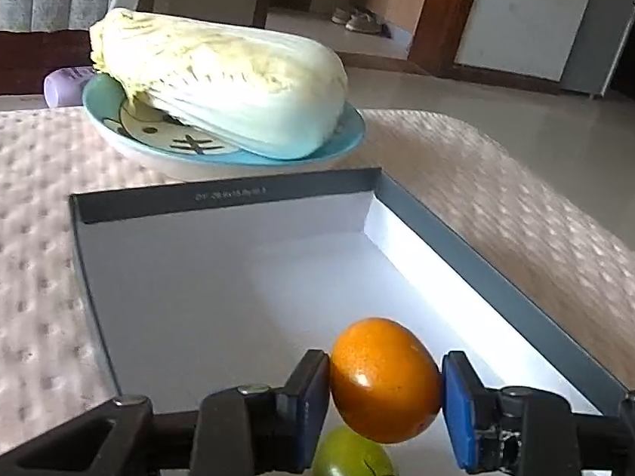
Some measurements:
**What width must the gripper clear to close on the orange? In mm, please. A rough figure will do. Just the number.**
28

**Which is nearest the camera out of the green fruit and the orange?**
orange

